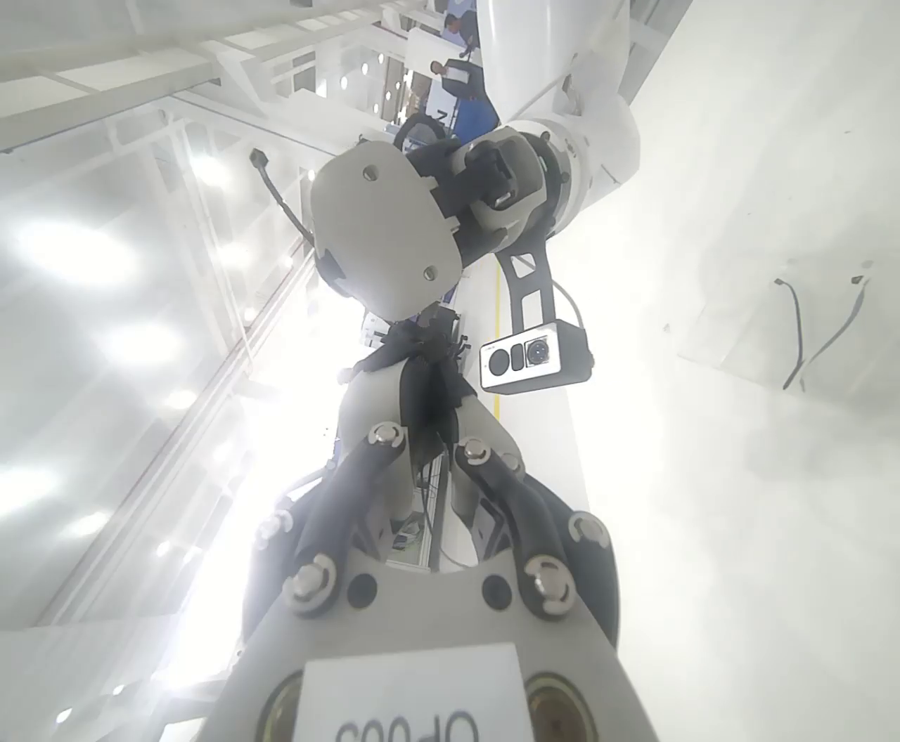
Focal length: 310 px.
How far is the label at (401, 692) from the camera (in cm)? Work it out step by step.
True size ≈ 3.5 cm
Edges: (301, 692), (524, 692)
Size in the image = 524 - 301 = 223 px
Depth = focal length · true size / size in the image = 310 · 3.5 / 223 = 4.9 cm
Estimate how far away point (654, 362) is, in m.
0.370
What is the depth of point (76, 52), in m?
3.024
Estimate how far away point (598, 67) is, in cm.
20.7
